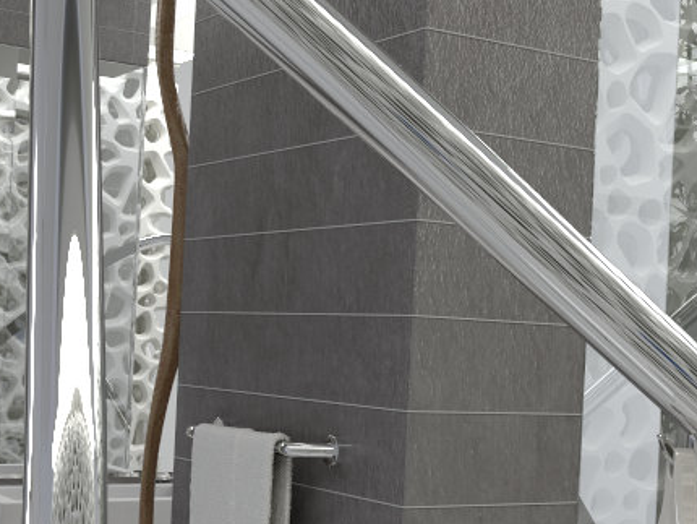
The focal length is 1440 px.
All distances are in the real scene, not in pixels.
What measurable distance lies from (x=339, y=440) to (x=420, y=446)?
0.18m

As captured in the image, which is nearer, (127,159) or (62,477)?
(62,477)

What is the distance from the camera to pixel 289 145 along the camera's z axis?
2.35 m

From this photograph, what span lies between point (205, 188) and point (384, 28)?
63 cm

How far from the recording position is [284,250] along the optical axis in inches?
92.3

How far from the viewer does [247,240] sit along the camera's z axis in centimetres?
246

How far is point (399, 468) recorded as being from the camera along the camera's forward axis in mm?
1998

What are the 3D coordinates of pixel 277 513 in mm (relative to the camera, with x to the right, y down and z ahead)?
(-107, 382, 2185)

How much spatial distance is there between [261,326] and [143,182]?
2.08m

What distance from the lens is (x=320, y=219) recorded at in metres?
2.25

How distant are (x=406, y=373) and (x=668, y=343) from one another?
926 mm

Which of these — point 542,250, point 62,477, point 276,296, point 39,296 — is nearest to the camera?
point 62,477

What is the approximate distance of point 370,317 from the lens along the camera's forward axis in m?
2.09

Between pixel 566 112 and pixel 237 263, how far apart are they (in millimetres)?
664

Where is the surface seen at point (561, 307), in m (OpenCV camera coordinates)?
(0.16, 0.03, 1.09)

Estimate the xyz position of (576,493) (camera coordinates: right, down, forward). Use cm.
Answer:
(34, 35, 213)

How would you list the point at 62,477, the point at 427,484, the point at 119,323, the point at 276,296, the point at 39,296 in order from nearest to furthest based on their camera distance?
the point at 62,477 → the point at 39,296 → the point at 427,484 → the point at 276,296 → the point at 119,323

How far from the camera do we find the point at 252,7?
1.03m

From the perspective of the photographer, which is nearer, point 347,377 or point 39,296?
point 39,296

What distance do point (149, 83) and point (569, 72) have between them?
2.46 meters

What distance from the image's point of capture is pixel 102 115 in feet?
14.2

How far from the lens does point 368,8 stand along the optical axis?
85.1 inches

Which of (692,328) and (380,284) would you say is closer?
(380,284)
